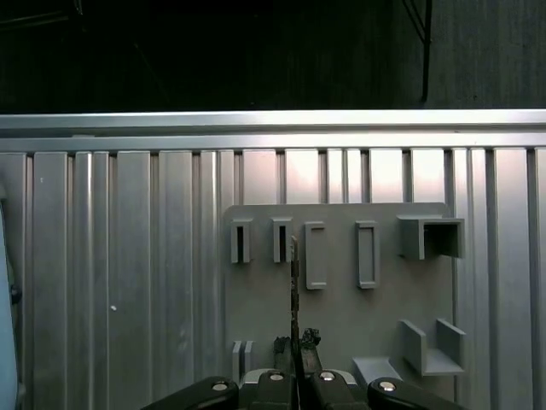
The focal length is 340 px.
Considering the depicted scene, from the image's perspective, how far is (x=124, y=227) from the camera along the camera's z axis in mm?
314

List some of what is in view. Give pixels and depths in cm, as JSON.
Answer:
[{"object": "grey fixture plate", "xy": [341, 316], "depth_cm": 30.6}, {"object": "slot blocks", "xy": [281, 241], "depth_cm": 29.3}]

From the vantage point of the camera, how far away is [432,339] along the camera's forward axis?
0.995 ft

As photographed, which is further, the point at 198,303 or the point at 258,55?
the point at 258,55

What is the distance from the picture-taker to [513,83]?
3.763ft

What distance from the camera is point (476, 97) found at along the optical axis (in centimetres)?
114.0

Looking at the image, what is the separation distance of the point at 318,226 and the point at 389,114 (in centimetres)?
12.7

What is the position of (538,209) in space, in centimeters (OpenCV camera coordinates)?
(25.1, 0.0, 31.5)

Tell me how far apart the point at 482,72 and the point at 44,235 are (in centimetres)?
134.4

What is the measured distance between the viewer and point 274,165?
0.315 metres

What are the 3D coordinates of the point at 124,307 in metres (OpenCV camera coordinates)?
(-0.137, 0.091, 0.312)

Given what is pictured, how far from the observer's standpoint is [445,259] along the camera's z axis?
0.309 m

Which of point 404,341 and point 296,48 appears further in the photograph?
point 296,48

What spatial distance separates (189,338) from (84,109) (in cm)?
110.3

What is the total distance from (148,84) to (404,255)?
3.572ft

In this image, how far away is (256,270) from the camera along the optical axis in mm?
308

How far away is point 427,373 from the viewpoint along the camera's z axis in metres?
0.268
